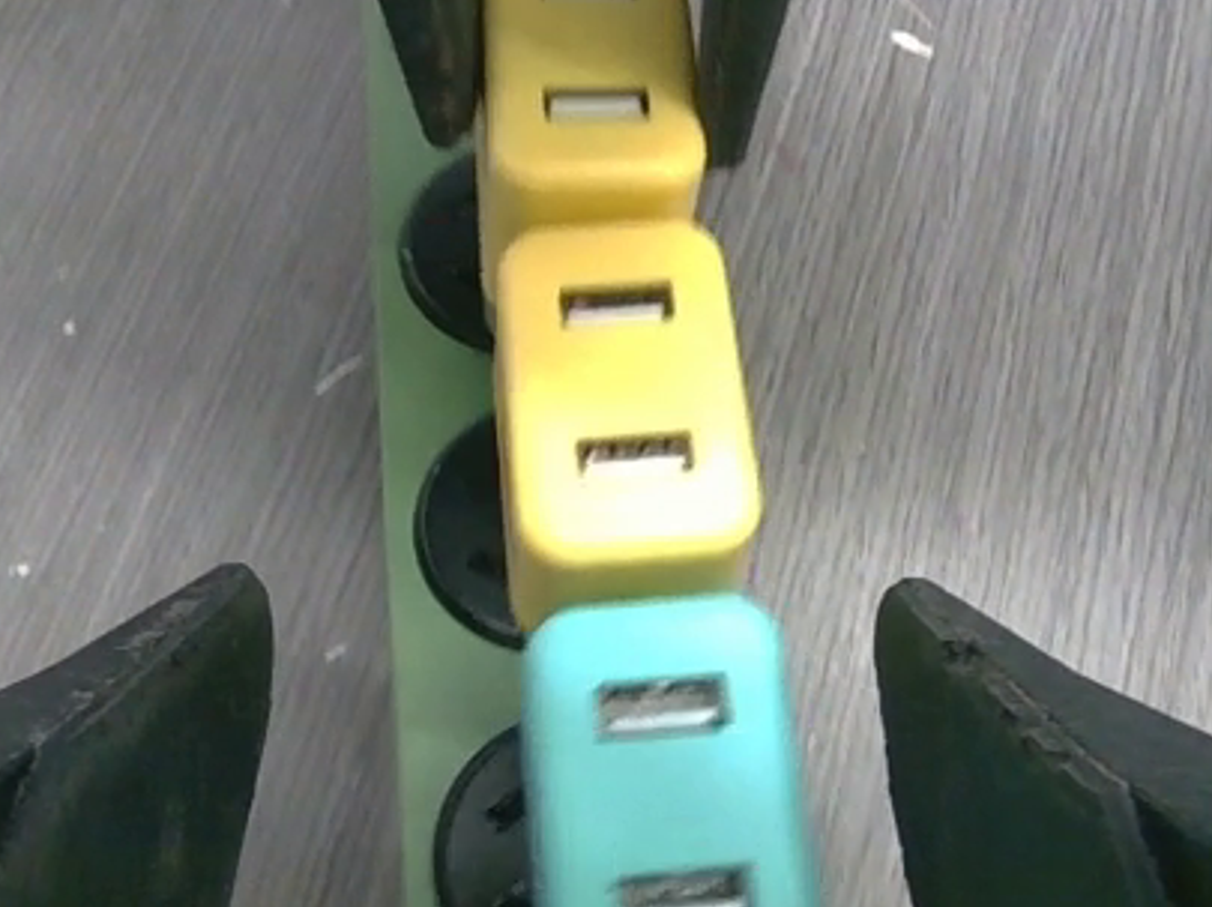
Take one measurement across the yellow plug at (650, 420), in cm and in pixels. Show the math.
Physical span ≈ 2.5 cm
Edge pixels: (501, 430), (746, 415)
Span in the image = sqrt((746 - 501)^2 + (430 - 415)^2) = 245 px
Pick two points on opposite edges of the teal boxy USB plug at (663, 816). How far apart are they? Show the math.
Physical span ≈ 2.5 cm
Edge pixels: (532, 830), (803, 802)
Span in the image = sqrt((803 - 532)^2 + (830 - 802)^2) = 272 px
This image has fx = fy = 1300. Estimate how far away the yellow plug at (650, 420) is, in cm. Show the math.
Depth = focal length * physical span / span in the image = 1300 * 2.5 / 245 = 13.3 cm
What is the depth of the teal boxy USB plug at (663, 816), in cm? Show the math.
Depth = focal length * physical span / span in the image = 1300 * 2.5 / 272 = 11.9 cm
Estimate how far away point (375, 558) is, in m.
0.21
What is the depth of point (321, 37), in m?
0.25
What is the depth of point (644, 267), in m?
0.14
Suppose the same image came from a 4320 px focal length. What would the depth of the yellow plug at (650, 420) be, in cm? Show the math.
Depth = focal length * physical span / span in the image = 4320 * 2.5 / 245 = 44.1 cm
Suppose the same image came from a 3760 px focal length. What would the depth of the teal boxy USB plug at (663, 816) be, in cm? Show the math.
Depth = focal length * physical span / span in the image = 3760 * 2.5 / 272 = 34.6 cm
